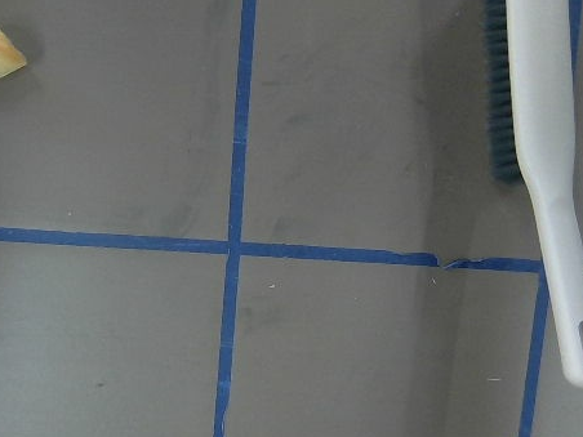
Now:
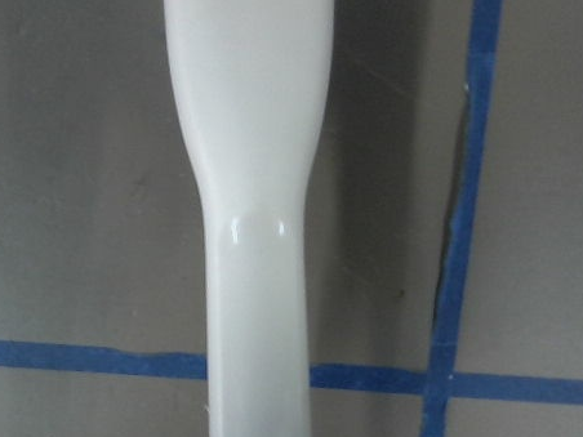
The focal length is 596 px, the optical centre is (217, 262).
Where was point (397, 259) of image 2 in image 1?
[529, 205]
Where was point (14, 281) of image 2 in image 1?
[344, 217]
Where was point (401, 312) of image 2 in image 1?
[530, 231]
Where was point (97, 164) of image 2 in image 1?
[387, 160]
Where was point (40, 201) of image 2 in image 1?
[359, 178]
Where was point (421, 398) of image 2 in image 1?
[539, 275]
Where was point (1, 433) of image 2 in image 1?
[332, 296]
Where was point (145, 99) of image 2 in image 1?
[411, 129]
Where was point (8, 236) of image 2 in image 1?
[342, 195]
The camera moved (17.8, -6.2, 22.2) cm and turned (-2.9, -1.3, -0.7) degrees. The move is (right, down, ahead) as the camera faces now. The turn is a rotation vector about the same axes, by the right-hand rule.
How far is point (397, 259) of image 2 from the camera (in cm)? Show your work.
Match in image 1: (529, 205)
Lens distortion: small
Without the rotation = (529, 205) rotated by (2.9, 1.3, 0.7) degrees = (549, 177)
Disparity in x = 549 - 397 = 152 px
Pixels from centre = 549 - 217 = 332 px
Depth = (focal length · move right - pixels from centre · move ahead) / disparity = (596 · 17.8 - 332 · 22.2) / 152 = (10608.8 - 7370.4) / 152 = 3238.4 / 152 = 21.3 cm
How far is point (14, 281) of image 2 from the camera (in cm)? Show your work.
Match in image 1: (344, 217)
Lens distortion: small
Without the rotation = (344, 217) rotated by (2.9, 1.3, 0.7) degrees = (360, 188)
Disparity in x = 360 - 14 = 346 px
Pixels from centre = 360 - 217 = 143 px
Depth = (focal length · move right - pixels from centre · move ahead) / disparity = (596 · 17.8 - 143 · 22.2) / 346 = (10608.8 - 3174.6) / 346 = 7434.2 / 346 = 21.5 cm
